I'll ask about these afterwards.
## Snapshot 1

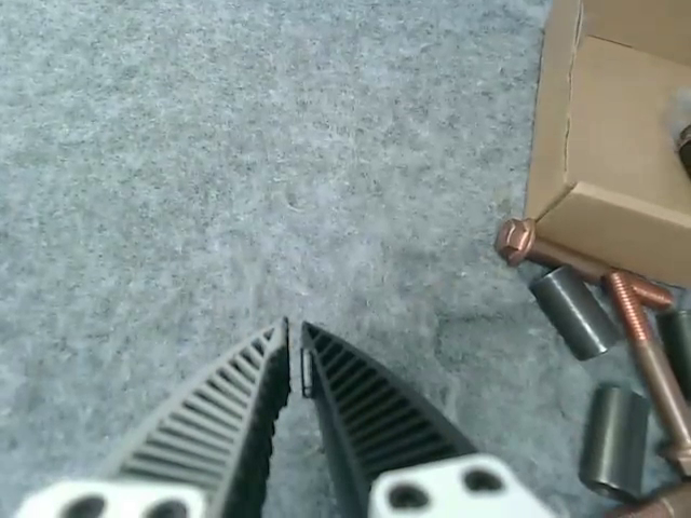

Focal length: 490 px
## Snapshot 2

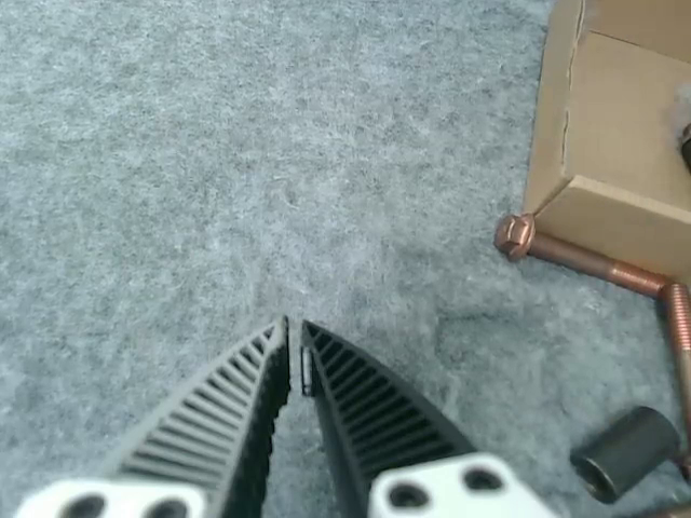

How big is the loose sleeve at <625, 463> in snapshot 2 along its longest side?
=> 3.6 centimetres.
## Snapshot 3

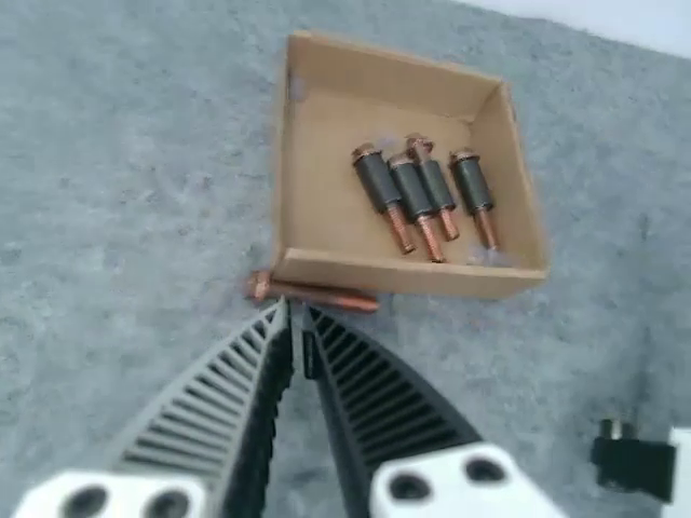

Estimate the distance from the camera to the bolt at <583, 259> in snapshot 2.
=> 20.1 centimetres.
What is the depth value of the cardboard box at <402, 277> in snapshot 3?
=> 26.3 centimetres.
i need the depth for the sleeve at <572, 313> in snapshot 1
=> 18.4 centimetres.
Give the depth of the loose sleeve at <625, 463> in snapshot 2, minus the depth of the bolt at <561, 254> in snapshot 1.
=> -3.9 centimetres.
